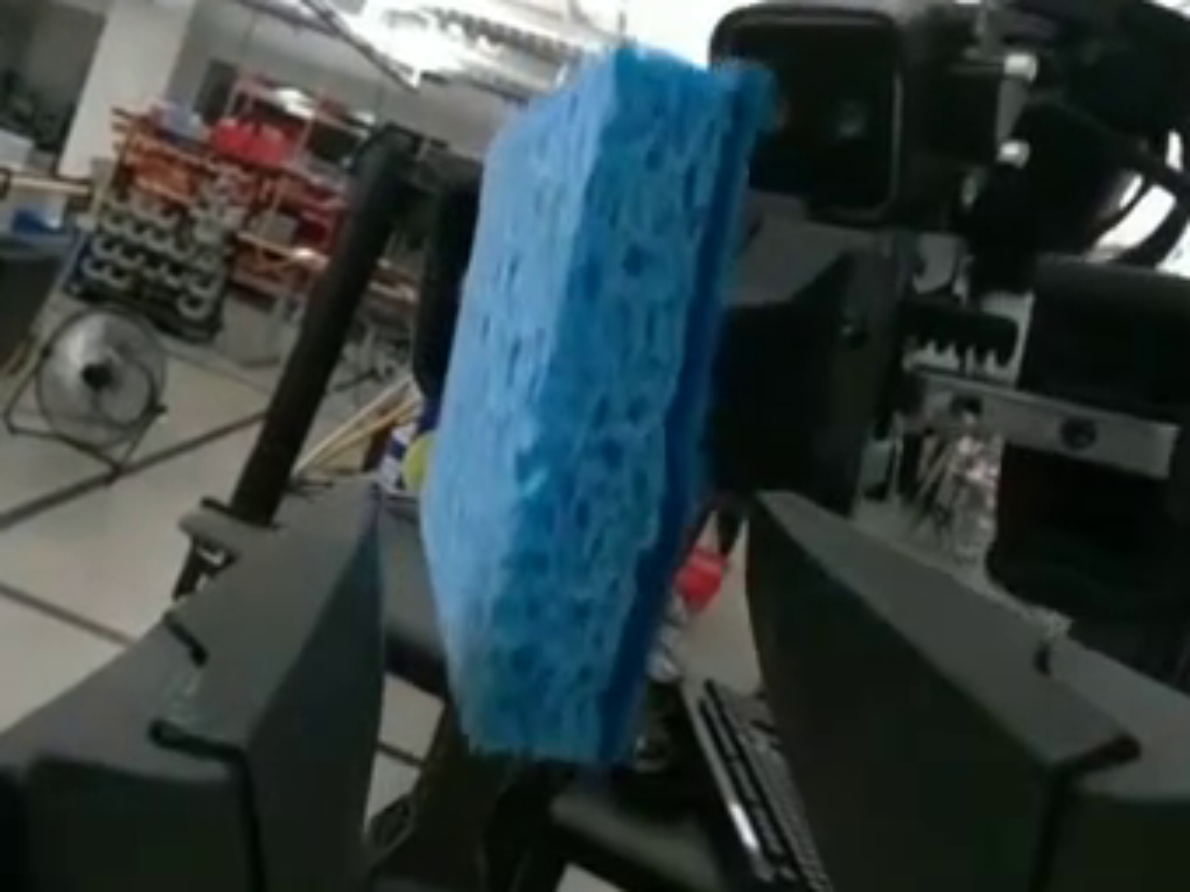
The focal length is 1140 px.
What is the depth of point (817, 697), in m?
0.089
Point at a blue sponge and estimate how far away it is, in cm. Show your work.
Position in the image: (565, 456)
Edge pixels: (514, 752), (644, 54)
Size in pixels = sqrt((644 - 514)**2 + (752 - 54)**2) = 710 px
Real size ~ 6.4 cm
Depth = focal length * real size / size in pixels = 1140 * 6.4 / 710 = 10.3 cm
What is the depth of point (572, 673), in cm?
10.4
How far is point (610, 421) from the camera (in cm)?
10.2
